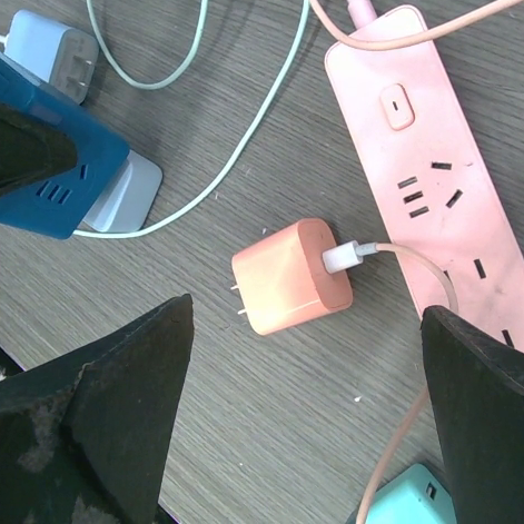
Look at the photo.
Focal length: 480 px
1. On which side of the pink power strip, left or right as the camera sees it, should a brace go so it doesn't tip when the gripper pushes it sideways?
Options: right | left
right
2. To check whether a tray fits between them, you run a ruler from the orange plug adapter toward the pink power strip. Which way in the picture does it point, left or right?
Options: right | left
right
